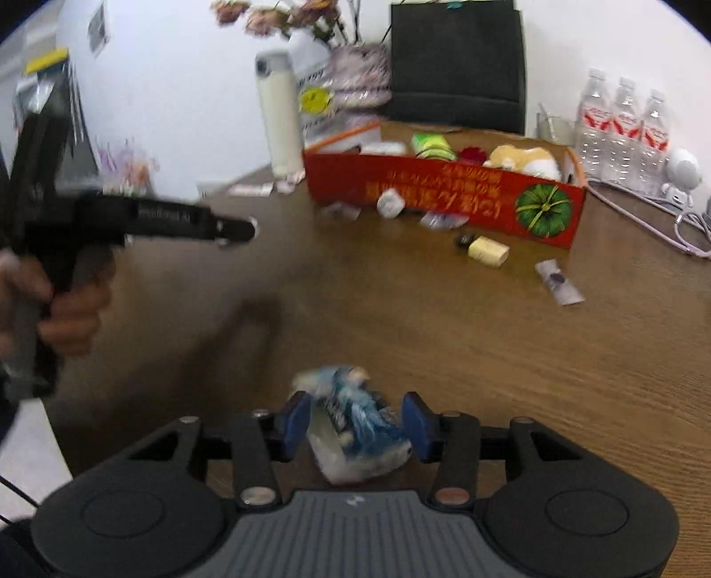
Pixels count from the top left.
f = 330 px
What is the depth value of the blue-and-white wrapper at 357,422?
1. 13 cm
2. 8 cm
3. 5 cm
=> 1. 13 cm
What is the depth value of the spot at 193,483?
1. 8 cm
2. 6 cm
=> 2. 6 cm
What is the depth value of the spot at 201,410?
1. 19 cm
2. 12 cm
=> 1. 19 cm
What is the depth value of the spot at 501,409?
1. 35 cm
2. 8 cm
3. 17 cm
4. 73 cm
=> 3. 17 cm
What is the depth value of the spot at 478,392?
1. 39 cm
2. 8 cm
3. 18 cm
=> 3. 18 cm
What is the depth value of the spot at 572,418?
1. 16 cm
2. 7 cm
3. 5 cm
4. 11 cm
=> 1. 16 cm
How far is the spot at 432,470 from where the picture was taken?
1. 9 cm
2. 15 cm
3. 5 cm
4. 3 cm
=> 2. 15 cm
